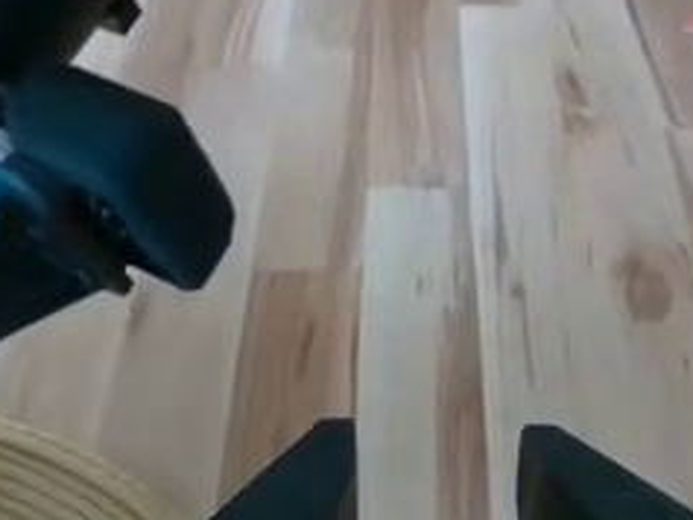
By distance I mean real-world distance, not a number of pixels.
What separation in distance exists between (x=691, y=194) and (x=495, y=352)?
125mm

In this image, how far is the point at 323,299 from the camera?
36.5 centimetres

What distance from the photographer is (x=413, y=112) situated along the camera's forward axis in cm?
44.6

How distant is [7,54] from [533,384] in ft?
0.659

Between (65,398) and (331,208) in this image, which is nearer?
(65,398)

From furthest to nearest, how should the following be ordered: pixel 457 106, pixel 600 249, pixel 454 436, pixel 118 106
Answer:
pixel 457 106 > pixel 600 249 > pixel 454 436 > pixel 118 106

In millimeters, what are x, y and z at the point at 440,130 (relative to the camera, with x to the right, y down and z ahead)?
(43, -59, 437)

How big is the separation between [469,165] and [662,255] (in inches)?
3.63

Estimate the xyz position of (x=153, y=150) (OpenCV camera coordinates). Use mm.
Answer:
(-43, -24, 213)

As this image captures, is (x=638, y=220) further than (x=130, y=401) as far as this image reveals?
Yes

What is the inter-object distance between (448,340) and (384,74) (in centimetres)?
17.0

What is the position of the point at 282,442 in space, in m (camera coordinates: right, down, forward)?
(-0.022, 0.062, 0.319)

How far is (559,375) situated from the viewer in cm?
33.6

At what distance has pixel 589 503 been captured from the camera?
83mm

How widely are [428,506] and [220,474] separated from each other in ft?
0.226

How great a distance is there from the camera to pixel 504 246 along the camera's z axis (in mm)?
381

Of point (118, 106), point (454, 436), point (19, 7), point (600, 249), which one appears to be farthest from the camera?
point (600, 249)

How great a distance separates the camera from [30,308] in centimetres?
24.7

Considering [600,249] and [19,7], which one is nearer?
[19,7]

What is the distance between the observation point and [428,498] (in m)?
0.302

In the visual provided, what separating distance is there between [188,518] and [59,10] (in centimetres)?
15.7

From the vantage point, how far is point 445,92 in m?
0.457

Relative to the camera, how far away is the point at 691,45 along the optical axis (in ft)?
1.575
